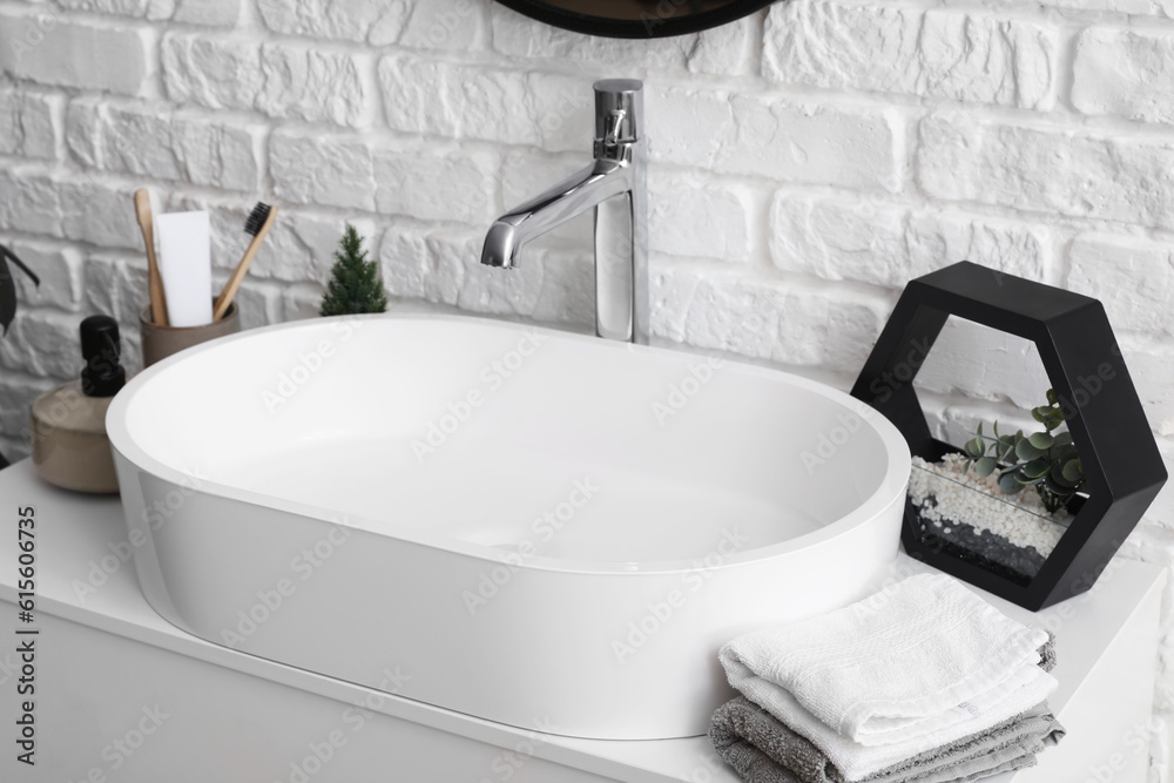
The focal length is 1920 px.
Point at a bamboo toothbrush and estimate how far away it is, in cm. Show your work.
Pixel: (150, 257)
Opposite edges: (140, 188), (161, 325)
Size in pixels = √((161 - 140)² + (325 - 188)²) = 139 px
Real size ≈ 10.7 cm
Depth = focal length · real size / size in pixels = 1920 · 10.7 / 139 = 147.8 cm
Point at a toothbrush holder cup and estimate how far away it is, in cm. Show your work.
Pixel: (181, 335)
Opposite edges: (142, 342), (240, 322)
Size in pixels = √((240 - 142)² + (342 - 322)²) = 100 px
Real size ≈ 7.5 cm
Depth = focal length · real size / size in pixels = 1920 · 7.5 / 100 = 144.0 cm
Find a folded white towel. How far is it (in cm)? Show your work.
Pixel: (898, 663)
Opposite edges: (727, 668), (1037, 659)
Size in pixels = √((1037 - 727)² + (668 - 659)²) = 310 px
Real size ≈ 17.9 cm
Depth = focal length · real size / size in pixels = 1920 · 17.9 / 310 = 110.9 cm
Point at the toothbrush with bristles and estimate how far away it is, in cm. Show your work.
Pixel: (258, 236)
Opposite edges: (216, 319), (268, 204)
Size in pixels = √((268 - 216)² + (319 - 204)²) = 126 px
Real size ≈ 9.8 cm
Depth = focal length · real size / size in pixels = 1920 · 9.8 / 126 = 149.3 cm
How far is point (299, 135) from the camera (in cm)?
152.3
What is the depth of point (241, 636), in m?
1.20
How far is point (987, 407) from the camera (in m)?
1.35
